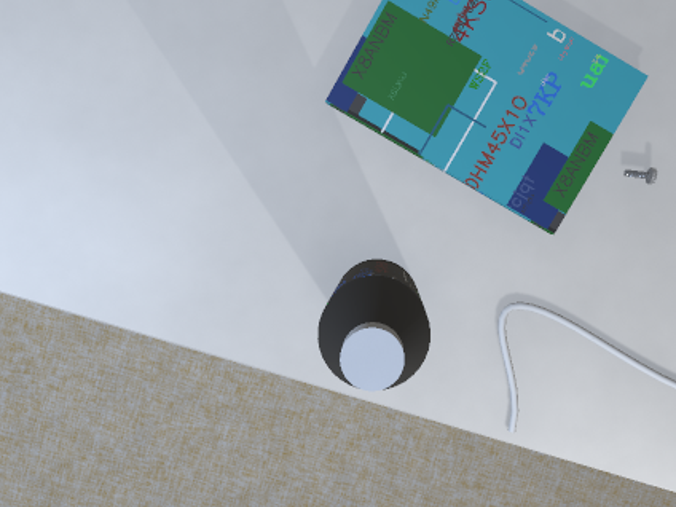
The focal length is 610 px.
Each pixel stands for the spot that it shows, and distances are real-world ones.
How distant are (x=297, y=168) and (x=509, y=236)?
16.5cm

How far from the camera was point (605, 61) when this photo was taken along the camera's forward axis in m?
0.42

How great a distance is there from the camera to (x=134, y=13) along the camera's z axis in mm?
454

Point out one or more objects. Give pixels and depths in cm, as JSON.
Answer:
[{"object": "bottle", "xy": [373, 341], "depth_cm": 28.3}, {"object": "bolt", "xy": [646, 176], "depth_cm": 42.7}, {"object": "book", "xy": [485, 86], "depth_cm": 42.9}]

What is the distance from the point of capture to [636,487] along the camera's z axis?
130.9cm

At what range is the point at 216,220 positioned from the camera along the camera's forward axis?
46.2 centimetres

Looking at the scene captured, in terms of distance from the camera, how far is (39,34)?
1.512 feet

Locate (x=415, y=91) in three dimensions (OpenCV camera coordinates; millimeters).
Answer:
(56, -116, 433)

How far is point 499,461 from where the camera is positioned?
4.356 ft

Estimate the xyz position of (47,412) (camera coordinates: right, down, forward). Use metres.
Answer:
(-0.630, 0.345, 1.396)

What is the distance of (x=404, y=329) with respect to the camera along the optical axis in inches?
12.20

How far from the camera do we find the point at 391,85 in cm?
43.4
